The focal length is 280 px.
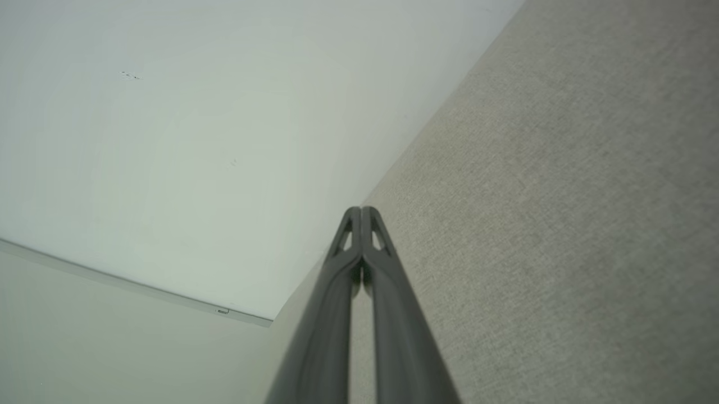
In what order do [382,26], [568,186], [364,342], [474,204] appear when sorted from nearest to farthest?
[568,186] < [474,204] < [364,342] < [382,26]

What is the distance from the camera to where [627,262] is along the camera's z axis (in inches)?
4.94

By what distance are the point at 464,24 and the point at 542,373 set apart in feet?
1.43

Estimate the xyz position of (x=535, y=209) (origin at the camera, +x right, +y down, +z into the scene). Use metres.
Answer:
(0.116, 0.007, 0.178)

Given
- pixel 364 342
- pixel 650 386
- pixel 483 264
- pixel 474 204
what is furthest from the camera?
pixel 364 342

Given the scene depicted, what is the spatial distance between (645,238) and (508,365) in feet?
0.32

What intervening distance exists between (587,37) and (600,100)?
6.9 centimetres

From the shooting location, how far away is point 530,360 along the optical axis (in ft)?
0.47

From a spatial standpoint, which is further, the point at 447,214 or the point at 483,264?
the point at 447,214

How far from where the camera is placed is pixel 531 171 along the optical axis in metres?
0.19

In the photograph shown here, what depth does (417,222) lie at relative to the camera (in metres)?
0.29

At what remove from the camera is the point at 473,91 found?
0.32 metres

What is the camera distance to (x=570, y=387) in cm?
12.6

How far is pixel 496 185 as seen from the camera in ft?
0.71

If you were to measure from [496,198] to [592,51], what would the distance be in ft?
0.41

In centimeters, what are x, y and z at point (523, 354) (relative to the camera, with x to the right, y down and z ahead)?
(9.2, 8.7, 14.8)

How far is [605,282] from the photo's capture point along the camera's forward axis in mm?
130

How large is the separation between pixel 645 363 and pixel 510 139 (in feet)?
0.54

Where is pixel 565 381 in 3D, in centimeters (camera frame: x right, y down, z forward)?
(10.2, 8.9, 12.8)

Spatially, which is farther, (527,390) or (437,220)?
(437,220)

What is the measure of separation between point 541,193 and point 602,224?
4.2 cm

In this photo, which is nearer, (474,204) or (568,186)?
(568,186)

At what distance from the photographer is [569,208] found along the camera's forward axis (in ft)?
0.52
